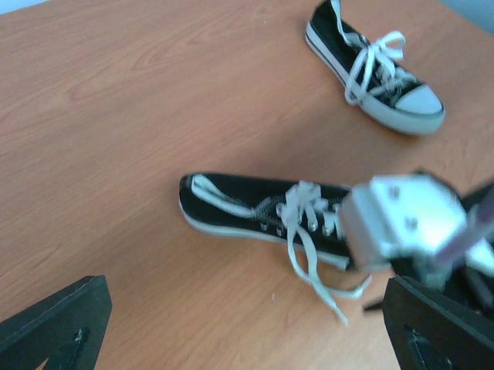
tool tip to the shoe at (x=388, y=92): 0.402m
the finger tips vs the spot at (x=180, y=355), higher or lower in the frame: higher
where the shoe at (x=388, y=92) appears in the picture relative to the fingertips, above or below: above
